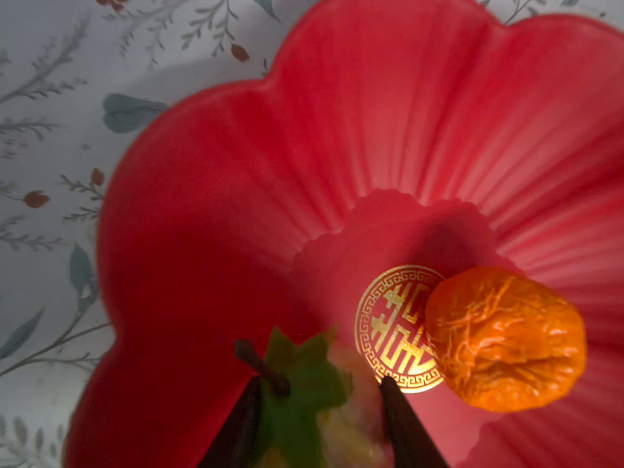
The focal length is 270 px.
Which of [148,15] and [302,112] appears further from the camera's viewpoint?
[148,15]

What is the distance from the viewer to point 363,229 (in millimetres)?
138

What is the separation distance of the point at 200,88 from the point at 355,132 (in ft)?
0.263

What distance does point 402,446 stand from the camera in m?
0.068

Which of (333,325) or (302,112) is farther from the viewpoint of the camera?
(333,325)

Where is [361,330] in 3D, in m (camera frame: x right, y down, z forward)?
(0.025, 0.045, 0.136)

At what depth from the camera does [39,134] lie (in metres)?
0.130

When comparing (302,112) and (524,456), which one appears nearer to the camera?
(302,112)

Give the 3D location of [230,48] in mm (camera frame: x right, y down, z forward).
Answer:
(-41, -87, 139)

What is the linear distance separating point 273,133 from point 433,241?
95mm

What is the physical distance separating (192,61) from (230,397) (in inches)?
5.76

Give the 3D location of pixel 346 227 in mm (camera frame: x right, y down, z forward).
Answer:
(17, -3, 138)

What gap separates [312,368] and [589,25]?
149 millimetres

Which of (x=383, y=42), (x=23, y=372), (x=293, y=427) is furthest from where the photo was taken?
(x=23, y=372)

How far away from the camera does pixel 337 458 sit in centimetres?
6.7

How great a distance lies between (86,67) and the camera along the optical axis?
0.133 meters

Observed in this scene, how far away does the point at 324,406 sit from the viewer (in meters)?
0.071

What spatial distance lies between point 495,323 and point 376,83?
97mm

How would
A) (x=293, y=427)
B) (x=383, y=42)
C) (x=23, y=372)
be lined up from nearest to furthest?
(x=293, y=427)
(x=383, y=42)
(x=23, y=372)

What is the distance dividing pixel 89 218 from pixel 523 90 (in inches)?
7.75

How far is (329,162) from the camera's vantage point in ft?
0.399

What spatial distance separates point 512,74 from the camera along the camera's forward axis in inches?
4.16

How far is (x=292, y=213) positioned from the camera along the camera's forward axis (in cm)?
12.5
